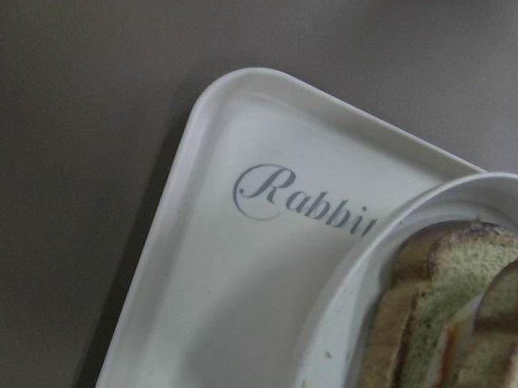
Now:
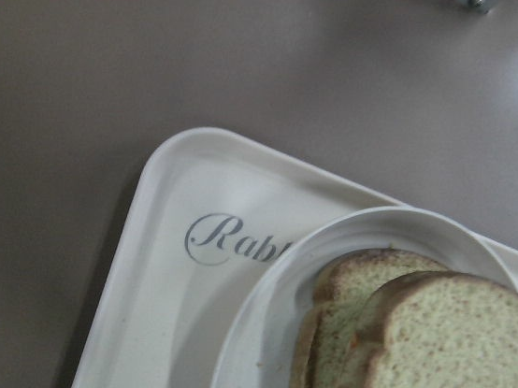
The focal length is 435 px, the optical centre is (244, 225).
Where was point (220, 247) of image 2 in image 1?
[270, 201]
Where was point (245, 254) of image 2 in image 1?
[297, 210]
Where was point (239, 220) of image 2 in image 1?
[292, 172]
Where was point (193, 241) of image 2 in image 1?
[241, 193]
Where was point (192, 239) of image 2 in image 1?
[240, 191]
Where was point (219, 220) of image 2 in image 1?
[270, 171]
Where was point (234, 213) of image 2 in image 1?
[286, 165]
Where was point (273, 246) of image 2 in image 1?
[327, 203]
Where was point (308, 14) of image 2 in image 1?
out of view
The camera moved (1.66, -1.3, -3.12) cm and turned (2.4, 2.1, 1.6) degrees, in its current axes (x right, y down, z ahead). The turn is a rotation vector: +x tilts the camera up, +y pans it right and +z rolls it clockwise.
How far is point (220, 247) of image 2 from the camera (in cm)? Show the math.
In image 1: (270, 201)
Lens distortion: small
Without the rotation = (270, 201) rotated by (-2.4, -2.1, -1.6) degrees = (254, 219)
Parallax in x = 254 - 220 = 34 px
Pixels from centre = 254 - 244 = 10 px
Depth = (focal length * move right - pixels from centre * move ahead) / parallax = (435 * 1.66 - 10 * (-3.12)) / 34 = (722.1 - (-31.2)) / 34 = 753.3 / 34 = 22.2 cm
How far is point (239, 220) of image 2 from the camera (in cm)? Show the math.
In image 1: (292, 172)
Lens distortion: small
Without the rotation = (292, 172) rotated by (-2.4, -2.1, -1.6) degrees = (275, 189)
Parallax in x = 275 - 239 = 36 px
Pixels from centre = 275 - 244 = 31 px
Depth = (focal length * move right - pixels from centre * move ahead) / parallax = (435 * 1.66 - 31 * (-3.12)) / 36 = (722.1 - (-96.72)) / 36 = 818.82 / 36 = 22.7 cm
